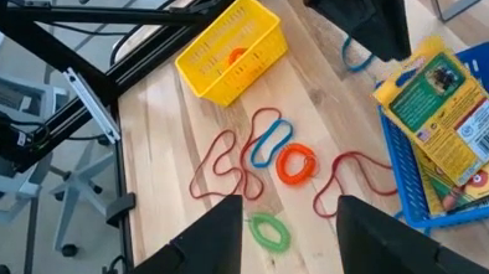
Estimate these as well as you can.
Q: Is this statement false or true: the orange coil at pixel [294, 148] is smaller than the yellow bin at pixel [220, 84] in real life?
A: True.
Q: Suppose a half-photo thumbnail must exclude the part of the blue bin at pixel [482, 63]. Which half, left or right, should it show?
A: Left.
